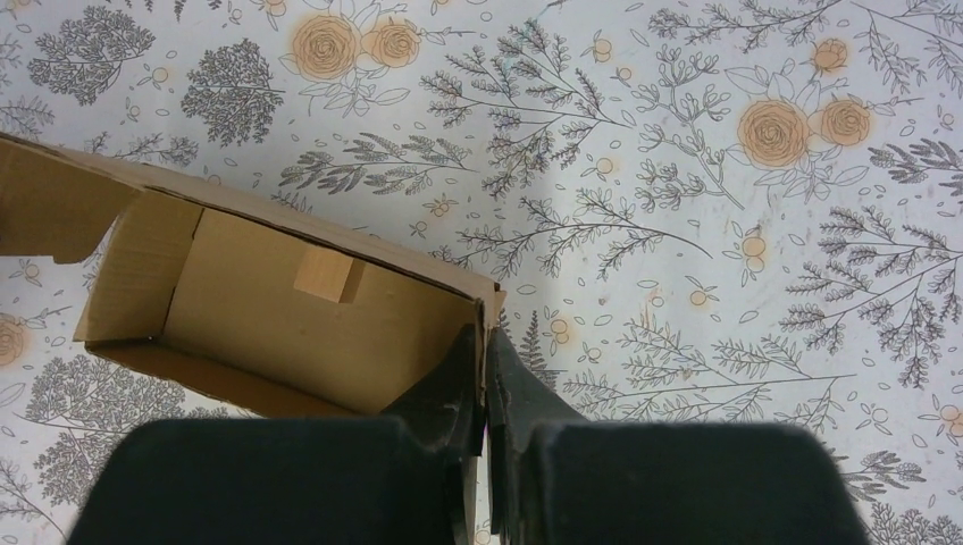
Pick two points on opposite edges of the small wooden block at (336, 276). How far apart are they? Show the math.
Actual size ≈ 3.2 cm
Opposite edges: (300, 265), (359, 284)
Size in the image = √((359 - 300)² + (284 - 265)²) = 62 px
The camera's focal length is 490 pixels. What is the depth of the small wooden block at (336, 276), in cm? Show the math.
Distance from the camera = focal length × actual size / size in the image = 490 × 3.2 / 62 = 25.3 cm
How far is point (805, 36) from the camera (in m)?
0.278
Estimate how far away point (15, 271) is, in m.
0.281
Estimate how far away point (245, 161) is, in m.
0.282
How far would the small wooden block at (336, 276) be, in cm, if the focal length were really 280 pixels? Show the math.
Distance from the camera = focal length × actual size / size in the image = 280 × 3.2 / 62 = 14.5 cm
